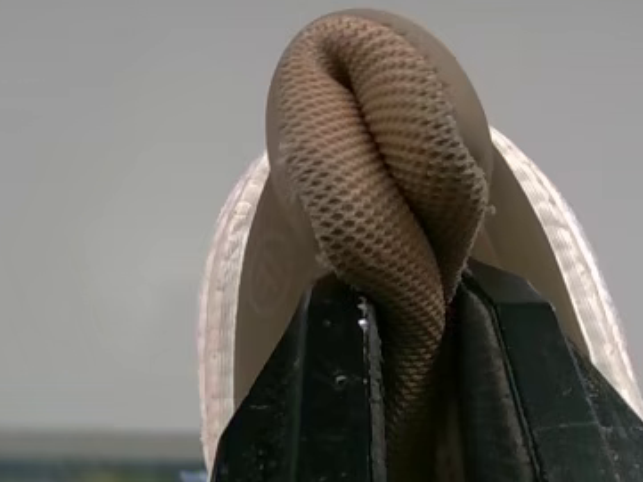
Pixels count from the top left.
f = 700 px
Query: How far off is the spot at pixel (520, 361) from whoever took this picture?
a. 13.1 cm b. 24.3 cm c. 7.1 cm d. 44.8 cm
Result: c. 7.1 cm
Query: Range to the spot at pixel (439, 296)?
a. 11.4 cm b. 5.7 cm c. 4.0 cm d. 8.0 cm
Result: d. 8.0 cm
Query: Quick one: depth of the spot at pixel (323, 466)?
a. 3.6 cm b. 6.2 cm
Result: b. 6.2 cm
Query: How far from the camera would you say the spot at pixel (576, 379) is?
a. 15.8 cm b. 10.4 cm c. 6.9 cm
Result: c. 6.9 cm
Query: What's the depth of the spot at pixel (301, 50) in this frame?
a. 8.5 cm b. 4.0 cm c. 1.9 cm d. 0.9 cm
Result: a. 8.5 cm
